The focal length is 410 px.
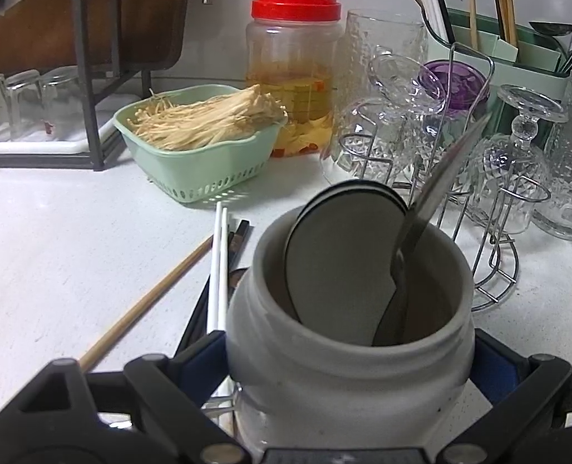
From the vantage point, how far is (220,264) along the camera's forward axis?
11.20 inches

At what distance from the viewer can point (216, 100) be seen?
0.33 meters

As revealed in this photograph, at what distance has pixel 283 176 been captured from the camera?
393 millimetres

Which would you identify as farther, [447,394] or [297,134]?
[297,134]

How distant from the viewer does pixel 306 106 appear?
402 mm

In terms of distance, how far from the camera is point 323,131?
1.417ft

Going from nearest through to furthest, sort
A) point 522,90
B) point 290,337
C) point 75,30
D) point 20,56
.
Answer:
point 290,337 → point 522,90 → point 75,30 → point 20,56

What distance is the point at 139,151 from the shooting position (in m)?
0.33

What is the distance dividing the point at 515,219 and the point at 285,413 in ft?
0.92

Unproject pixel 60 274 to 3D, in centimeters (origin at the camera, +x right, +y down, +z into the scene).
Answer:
(-17.1, 3.1, 27.5)

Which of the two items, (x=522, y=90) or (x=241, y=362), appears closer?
(x=241, y=362)

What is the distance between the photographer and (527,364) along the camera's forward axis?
0.09 meters

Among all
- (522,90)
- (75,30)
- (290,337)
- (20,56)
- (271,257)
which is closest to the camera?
(290,337)

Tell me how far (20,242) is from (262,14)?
300mm

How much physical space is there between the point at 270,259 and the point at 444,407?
6.2 cm

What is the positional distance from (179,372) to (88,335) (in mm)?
174

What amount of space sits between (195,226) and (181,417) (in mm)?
268

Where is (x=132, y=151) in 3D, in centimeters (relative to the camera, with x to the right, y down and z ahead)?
(-14.0, -7.1, 34.9)

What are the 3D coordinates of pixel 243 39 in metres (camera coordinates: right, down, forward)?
(-0.057, -0.233, 0.459)

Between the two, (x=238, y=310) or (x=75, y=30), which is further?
(x=75, y=30)

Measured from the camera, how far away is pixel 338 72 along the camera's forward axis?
39.7 cm

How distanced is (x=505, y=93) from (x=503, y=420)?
269 mm

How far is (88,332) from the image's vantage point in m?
0.24
